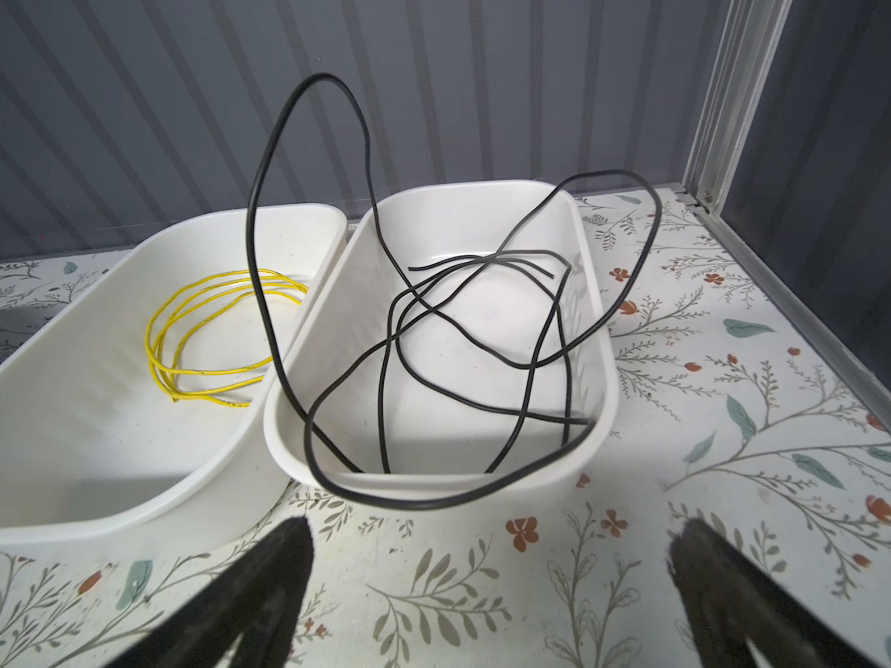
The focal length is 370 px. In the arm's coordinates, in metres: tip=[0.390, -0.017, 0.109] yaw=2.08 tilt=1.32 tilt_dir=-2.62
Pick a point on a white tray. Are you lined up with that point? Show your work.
White tray: at (118, 474)
Going straight down, the gripper lands at: (504, 637)
Error right in the picture ≈ -0.230 m
Error up in the picture ≈ 0.077 m
Picture right, in the arm's axes = (cos(yaw), sin(yaw)) = (cos(2.08), sin(2.08)) = (-0.487, 0.873)
Picture up, in the arm's axes = (-sin(yaw), cos(yaw)) = (-0.873, -0.487)
Move = error right × picture right + error up × picture up = -0.230 × (-0.487, 0.873) + 0.077 × (-0.873, -0.487) = (0.045, -0.238) m
Target = tip + move = (0.390, -0.017) + (0.045, -0.238) = (0.435, -0.255) m
Length of the move = √(0.045² + (-0.238)²) = 0.242 m
Lined up (within 0.02 m)? 0.242 ≥ 0.02, so no
